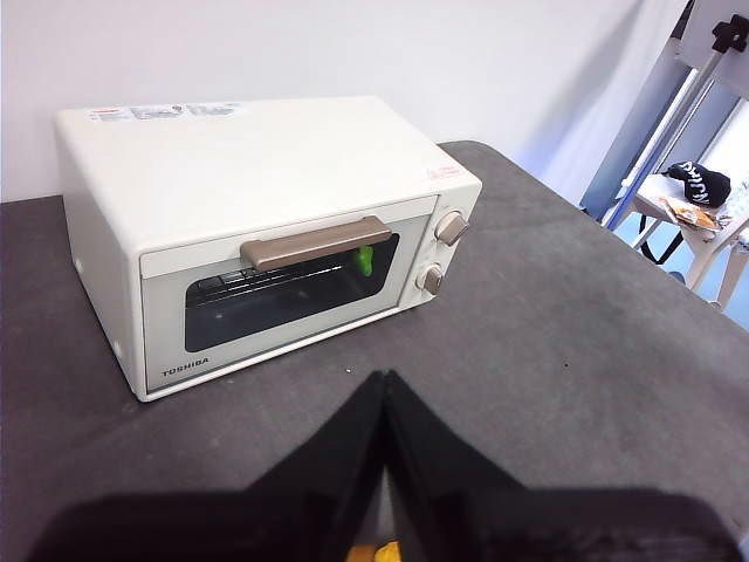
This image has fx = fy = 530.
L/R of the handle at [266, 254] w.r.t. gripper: left
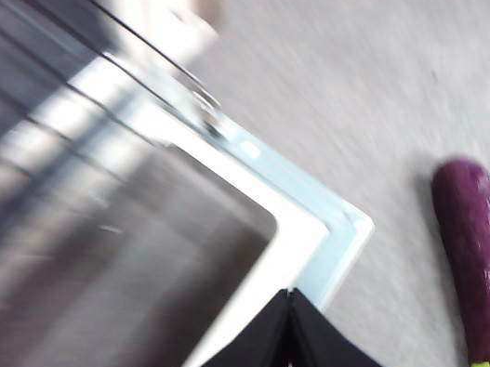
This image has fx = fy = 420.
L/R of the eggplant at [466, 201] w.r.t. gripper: right
